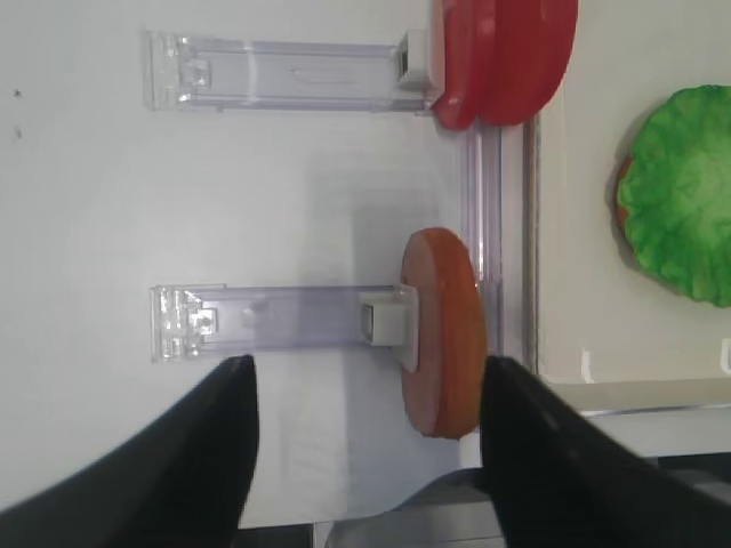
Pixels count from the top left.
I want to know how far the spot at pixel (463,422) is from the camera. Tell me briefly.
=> Roughly 22.0 centimetres.
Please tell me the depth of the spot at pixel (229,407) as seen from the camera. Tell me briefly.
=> 9.7 centimetres.
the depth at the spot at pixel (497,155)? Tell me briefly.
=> Somewhere near 31.4 centimetres.
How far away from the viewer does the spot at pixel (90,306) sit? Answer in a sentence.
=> It's roughly 28.5 centimetres from the lens.
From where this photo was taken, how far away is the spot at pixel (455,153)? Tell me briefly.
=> Approximately 31.1 centimetres.
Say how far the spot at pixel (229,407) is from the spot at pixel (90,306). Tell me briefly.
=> roughly 22.1 centimetres
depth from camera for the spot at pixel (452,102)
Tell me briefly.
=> About 25.9 centimetres from the camera.
